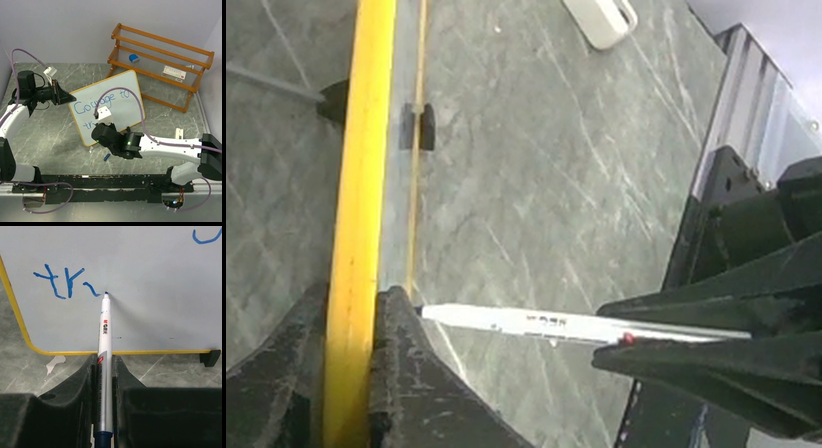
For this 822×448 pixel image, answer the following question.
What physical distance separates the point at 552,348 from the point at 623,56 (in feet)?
0.923

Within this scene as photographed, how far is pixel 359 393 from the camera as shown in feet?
0.334

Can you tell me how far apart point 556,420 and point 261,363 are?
1.323 ft

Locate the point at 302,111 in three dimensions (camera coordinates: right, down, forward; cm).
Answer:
(-11.7, -5.9, 42.0)

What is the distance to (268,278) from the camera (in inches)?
14.76

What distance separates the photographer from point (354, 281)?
117mm

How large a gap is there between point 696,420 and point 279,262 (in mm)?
329

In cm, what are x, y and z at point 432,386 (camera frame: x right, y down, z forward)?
(-1.1, 1.9, 9.8)

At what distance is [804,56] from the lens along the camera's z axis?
878 mm

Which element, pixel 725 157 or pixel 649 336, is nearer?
pixel 649 336

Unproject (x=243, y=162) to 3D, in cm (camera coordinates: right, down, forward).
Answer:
(-13.7, -2.9, 38.4)

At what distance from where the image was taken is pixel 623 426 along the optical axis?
532 mm

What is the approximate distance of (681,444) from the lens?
1.859ft

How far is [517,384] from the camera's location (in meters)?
0.478

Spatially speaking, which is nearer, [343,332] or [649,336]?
[343,332]

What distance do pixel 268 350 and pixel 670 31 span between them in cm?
69.9

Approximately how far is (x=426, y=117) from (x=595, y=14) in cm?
21.4

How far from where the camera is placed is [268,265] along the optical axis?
0.377m

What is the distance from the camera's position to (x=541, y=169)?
0.558 metres

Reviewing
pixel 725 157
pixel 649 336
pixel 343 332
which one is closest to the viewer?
pixel 343 332

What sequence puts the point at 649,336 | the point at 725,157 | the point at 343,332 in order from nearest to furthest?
the point at 343,332 → the point at 649,336 → the point at 725,157

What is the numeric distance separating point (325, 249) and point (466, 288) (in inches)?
3.82
